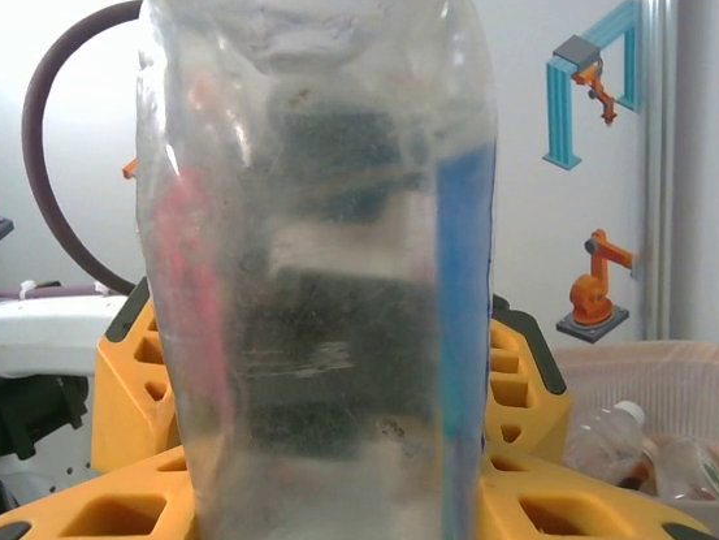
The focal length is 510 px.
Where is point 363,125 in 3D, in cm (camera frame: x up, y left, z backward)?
(1.6, 0.0, -5.8)

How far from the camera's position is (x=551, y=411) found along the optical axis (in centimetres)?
13.0

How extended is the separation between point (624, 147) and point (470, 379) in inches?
33.13

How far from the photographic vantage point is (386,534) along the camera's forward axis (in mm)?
59

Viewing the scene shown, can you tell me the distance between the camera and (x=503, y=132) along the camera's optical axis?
0.750 m

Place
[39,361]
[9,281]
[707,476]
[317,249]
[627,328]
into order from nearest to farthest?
[317,249]
[39,361]
[707,476]
[9,281]
[627,328]

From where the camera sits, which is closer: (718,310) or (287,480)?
(287,480)

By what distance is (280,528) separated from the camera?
0.060 metres

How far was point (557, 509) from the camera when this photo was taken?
0.225 ft

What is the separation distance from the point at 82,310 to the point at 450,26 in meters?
0.335

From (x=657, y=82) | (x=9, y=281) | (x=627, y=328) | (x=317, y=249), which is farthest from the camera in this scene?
(x=627, y=328)

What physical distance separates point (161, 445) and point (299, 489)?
2.22 inches

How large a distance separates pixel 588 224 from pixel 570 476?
0.800 meters

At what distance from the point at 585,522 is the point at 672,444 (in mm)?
563

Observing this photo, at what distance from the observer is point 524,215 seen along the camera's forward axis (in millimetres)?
782

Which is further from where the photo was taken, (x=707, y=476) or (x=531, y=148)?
(x=531, y=148)

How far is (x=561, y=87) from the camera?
747 millimetres

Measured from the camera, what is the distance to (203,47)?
6.0 centimetres

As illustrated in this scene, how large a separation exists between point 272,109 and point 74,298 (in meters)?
0.346

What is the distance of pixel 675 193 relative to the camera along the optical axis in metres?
0.796

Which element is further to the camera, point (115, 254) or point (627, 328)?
point (627, 328)

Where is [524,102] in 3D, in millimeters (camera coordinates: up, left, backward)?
(240, -236, -744)

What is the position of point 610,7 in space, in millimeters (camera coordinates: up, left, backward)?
(368, -351, -731)
